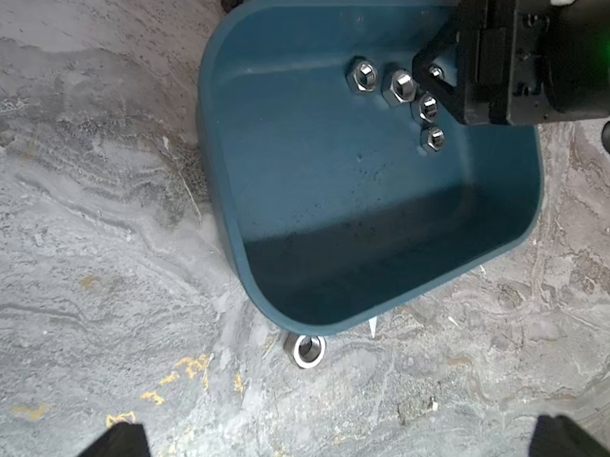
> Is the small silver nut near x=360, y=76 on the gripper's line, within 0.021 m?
no
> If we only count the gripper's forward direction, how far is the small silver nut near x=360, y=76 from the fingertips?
23.8 cm from the fingertips.
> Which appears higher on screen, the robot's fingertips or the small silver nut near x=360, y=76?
In the picture, the small silver nut near x=360, y=76 appears higher than the robot's fingertips.
